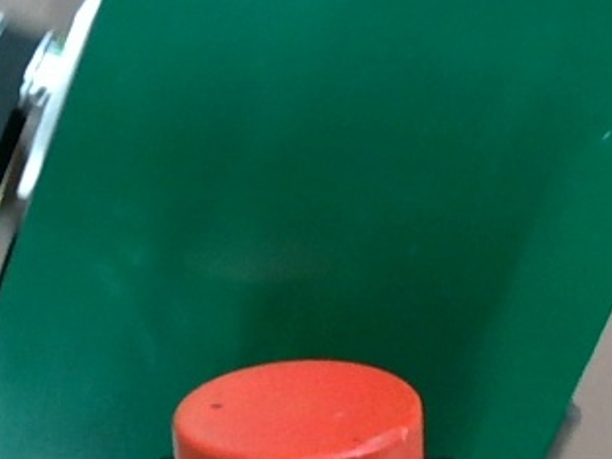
**How far into the scene is point (x=93, y=269), counting from the camera?
A: 29cm B: 18cm C: 12cm**
B

**How far is point (x=414, y=246) from where the picture was taken?
A: 9cm B: 19cm C: 5cm**
B

**From this vantage point, how far off is point (x=85, y=334)?
A: 36cm B: 71cm C: 19cm D: 140cm**
C

